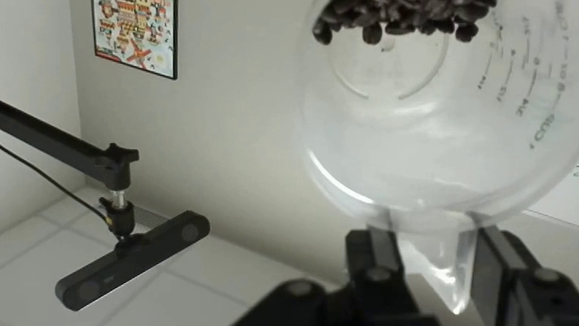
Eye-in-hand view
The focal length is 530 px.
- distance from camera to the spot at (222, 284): 251.0 centimeters.
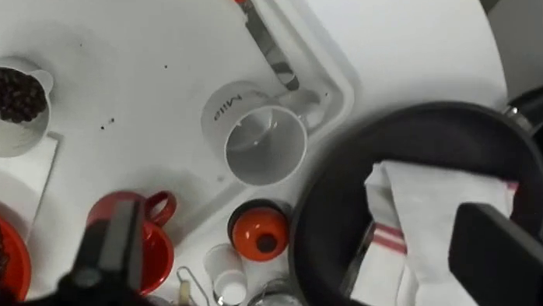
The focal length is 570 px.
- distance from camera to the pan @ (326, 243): 66.2 centimeters.
